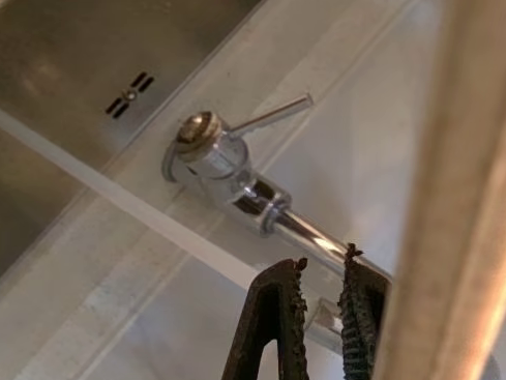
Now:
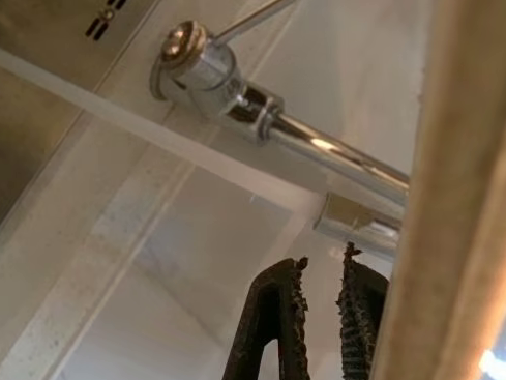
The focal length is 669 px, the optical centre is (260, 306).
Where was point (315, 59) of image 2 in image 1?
[326, 160]
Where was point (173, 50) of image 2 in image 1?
[189, 135]
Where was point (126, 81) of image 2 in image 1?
[139, 160]
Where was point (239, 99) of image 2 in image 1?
[247, 191]
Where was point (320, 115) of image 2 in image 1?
[323, 218]
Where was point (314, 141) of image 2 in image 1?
[316, 240]
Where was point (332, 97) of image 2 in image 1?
[339, 199]
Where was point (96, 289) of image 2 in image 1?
[81, 360]
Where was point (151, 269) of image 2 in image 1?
[139, 347]
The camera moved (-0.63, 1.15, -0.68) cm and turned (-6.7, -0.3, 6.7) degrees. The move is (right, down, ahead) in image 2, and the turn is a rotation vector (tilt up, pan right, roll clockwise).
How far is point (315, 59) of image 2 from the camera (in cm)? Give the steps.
In image 1: (326, 160)
Lens distortion: small
Corrected for the turn = (326, 160) rotated by (6.7, 0.3, -6.7) degrees = (309, 68)
Shift in y = 68 - 59 = 9 px, too small to triangulate
Estimated depth ≈ 62.3 cm
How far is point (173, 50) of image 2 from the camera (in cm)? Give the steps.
In image 1: (189, 135)
Lens distortion: small
Corrected for the turn = (189, 135) rotated by (6.7, 0.3, -6.7) degrees = (165, 59)
Shift in y = 59 - 50 = 9 px, too small to triangulate
Estimated depth ≈ 53.1 cm
